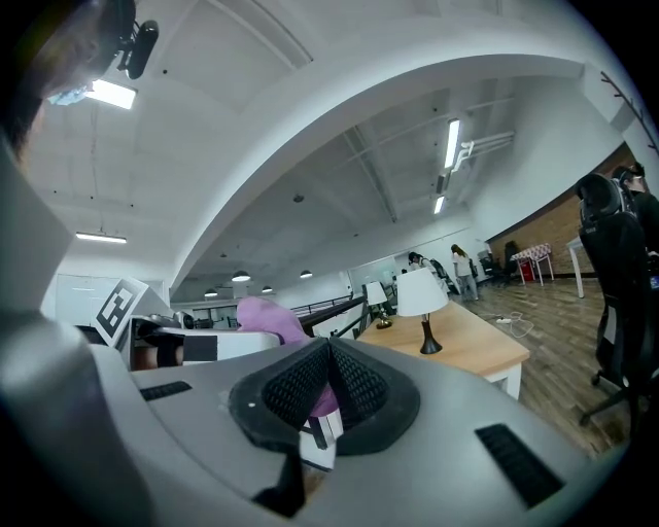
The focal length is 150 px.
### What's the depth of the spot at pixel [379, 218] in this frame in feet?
19.7 ft.

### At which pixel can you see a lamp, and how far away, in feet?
[422, 300], 1.7 ft

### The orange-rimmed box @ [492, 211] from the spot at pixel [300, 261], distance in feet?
I don't see the orange-rimmed box anywhere in the frame.

